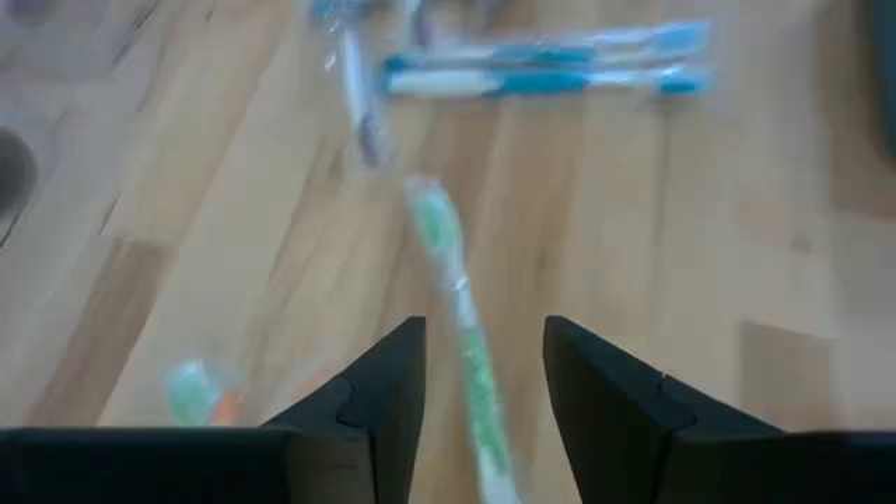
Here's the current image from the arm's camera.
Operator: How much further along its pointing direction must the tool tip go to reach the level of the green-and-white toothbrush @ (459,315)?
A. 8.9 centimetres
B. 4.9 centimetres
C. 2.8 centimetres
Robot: A. 8.9 centimetres
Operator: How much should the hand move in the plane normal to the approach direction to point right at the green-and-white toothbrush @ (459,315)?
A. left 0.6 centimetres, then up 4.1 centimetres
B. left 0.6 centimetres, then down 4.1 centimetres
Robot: B. left 0.6 centimetres, then down 4.1 centimetres
